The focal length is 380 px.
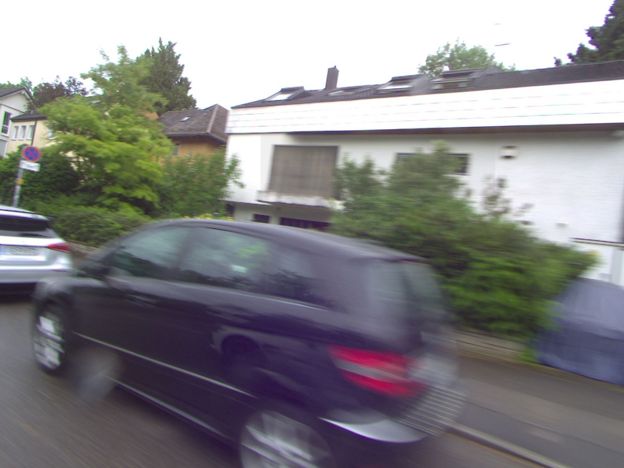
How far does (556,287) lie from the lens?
228 inches

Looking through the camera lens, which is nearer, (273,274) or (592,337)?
(273,274)

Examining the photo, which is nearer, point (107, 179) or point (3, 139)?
point (107, 179)

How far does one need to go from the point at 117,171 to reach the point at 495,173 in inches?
503

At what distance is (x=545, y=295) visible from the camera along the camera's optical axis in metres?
5.76

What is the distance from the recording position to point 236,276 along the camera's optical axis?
449 cm

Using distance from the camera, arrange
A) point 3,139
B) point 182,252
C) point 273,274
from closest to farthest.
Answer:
point 273,274 → point 182,252 → point 3,139

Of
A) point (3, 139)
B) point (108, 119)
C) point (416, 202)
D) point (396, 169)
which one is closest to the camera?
point (416, 202)

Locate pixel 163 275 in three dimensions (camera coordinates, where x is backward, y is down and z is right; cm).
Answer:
(-285, 30, -110)

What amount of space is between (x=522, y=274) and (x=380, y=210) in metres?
2.86

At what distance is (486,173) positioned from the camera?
11542mm

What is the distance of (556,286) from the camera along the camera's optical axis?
21.2 ft

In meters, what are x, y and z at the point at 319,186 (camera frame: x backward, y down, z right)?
(-14.65, -1.74, 0.29)

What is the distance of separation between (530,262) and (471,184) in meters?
6.59

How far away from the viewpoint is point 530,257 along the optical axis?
18.4ft

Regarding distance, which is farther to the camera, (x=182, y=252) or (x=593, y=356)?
(x=593, y=356)

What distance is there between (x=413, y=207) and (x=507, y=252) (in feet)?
6.63

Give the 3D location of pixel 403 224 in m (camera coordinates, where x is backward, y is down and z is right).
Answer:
(-6.76, -0.17, 1.61)

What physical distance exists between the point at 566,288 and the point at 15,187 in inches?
703

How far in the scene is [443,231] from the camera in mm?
6483

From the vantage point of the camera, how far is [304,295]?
4.05 metres

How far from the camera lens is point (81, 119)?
1296 centimetres

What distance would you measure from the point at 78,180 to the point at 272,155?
808 centimetres
